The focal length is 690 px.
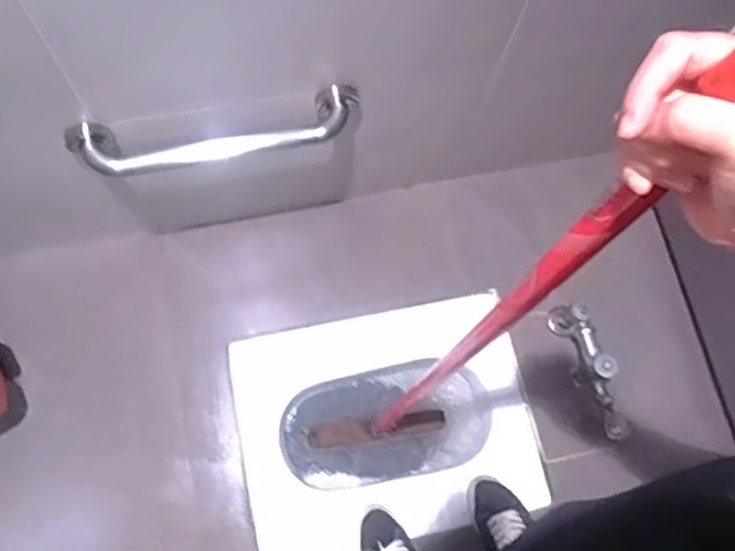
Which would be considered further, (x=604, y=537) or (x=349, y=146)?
(x=349, y=146)

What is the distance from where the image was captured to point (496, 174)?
1.41 metres

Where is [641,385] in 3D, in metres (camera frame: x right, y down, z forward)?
(0.520, 0.208, 1.329)

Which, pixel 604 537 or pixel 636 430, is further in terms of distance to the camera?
pixel 636 430

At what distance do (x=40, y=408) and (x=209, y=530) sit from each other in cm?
38.8

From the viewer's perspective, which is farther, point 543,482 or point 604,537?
point 543,482

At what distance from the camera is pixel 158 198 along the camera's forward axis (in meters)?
1.20

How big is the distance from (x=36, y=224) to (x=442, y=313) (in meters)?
0.79

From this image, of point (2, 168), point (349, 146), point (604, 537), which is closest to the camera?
point (604, 537)

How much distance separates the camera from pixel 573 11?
3.453 ft

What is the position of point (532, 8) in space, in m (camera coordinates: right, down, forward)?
(0.246, -0.398, 1.036)

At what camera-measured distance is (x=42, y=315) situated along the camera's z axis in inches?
51.19

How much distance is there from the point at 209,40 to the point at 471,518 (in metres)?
0.92

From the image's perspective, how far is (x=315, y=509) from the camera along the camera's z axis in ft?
4.08

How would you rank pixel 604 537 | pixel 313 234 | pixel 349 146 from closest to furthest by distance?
1. pixel 604 537
2. pixel 349 146
3. pixel 313 234

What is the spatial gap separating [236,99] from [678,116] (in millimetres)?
847

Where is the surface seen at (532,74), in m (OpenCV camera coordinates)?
(0.271, -0.330, 1.142)

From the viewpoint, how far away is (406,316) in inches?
54.60

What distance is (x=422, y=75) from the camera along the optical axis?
111.0cm

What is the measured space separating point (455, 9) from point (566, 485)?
0.87m

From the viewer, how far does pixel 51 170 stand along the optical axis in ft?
3.53

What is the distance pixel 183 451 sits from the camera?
1268 mm

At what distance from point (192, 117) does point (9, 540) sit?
799 millimetres
